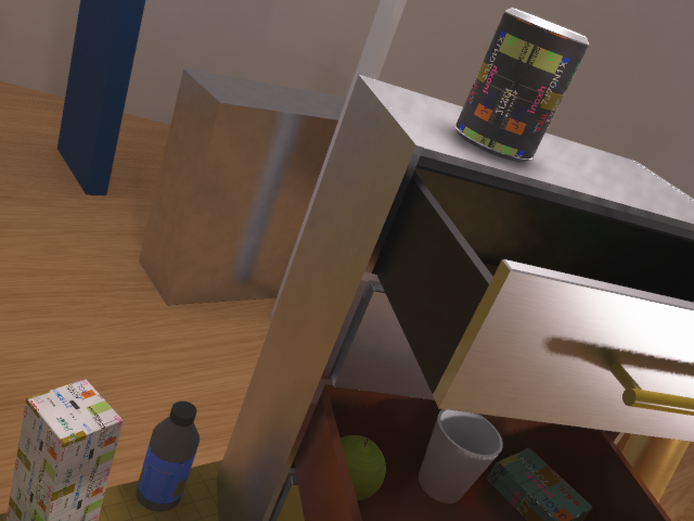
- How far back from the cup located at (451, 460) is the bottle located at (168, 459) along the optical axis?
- approximately 14.9 centimeters
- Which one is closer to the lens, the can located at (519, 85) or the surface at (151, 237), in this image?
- the can located at (519, 85)
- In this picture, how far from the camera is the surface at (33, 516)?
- approximately 70.1 centimeters
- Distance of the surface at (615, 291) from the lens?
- approximately 39.4 centimeters
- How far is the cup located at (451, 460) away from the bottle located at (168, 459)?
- approximately 35.1 centimeters
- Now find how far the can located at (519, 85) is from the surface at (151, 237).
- approximately 210.9 centimeters
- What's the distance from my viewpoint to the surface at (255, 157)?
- approximately 222.5 centimeters
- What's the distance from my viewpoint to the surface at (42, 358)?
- approximately 193.1 centimeters
